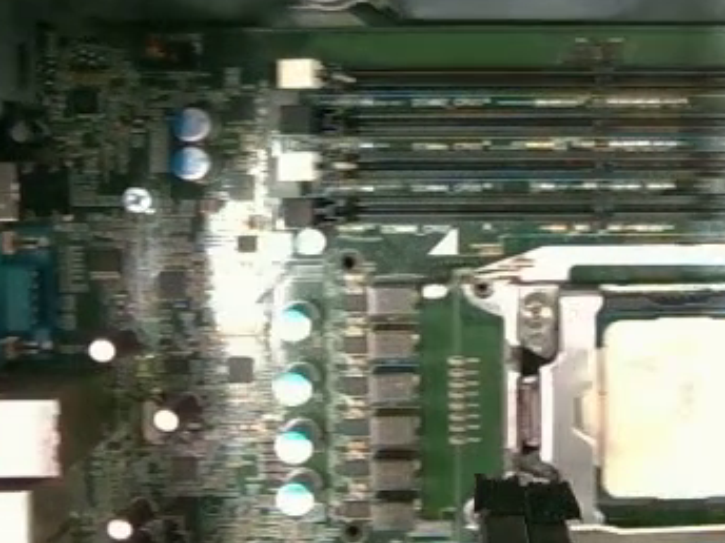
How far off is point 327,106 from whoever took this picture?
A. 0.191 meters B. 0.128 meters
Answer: A. 0.191 meters
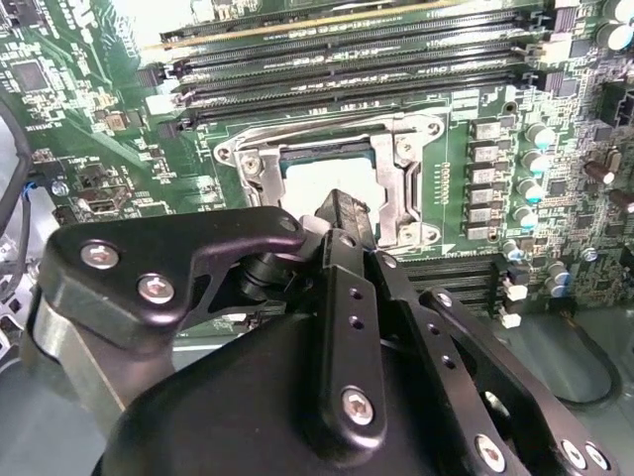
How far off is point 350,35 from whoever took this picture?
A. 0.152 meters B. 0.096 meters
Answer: A. 0.152 meters
